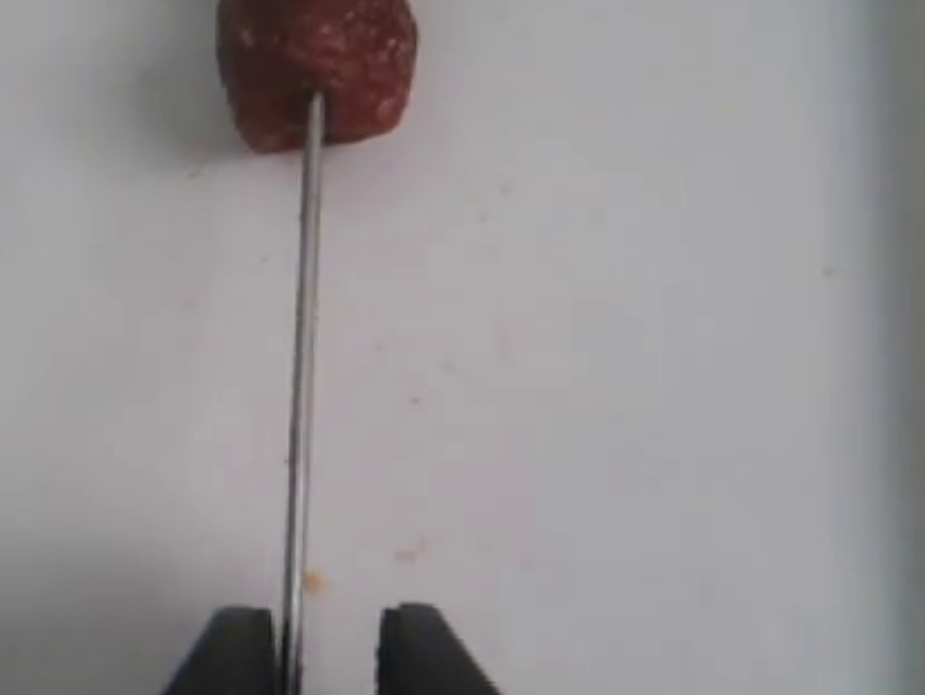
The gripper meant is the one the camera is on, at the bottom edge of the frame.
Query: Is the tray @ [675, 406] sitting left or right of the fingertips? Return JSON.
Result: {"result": "right"}
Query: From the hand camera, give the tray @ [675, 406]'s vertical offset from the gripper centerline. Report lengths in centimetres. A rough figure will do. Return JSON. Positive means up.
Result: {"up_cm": 2}
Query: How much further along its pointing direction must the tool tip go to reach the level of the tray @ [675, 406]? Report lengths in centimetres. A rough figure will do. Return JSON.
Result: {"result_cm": 3}
